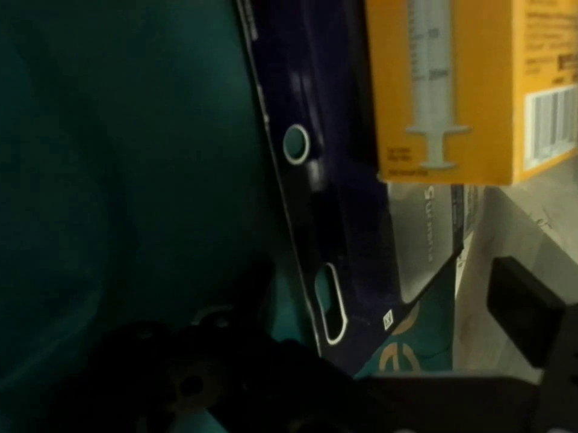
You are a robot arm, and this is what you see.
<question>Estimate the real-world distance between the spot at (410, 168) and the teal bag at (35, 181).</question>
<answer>About 8.8 centimeters</answer>
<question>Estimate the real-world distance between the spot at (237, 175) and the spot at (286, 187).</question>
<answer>About 1.9 centimeters</answer>
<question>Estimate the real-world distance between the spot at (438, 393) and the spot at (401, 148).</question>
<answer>About 6.3 centimeters</answer>
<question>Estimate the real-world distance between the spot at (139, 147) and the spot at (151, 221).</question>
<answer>About 1.8 centimeters</answer>
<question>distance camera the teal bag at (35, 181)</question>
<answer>About 8.8 centimeters</answer>
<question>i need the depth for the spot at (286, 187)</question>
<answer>About 13.7 centimeters</answer>
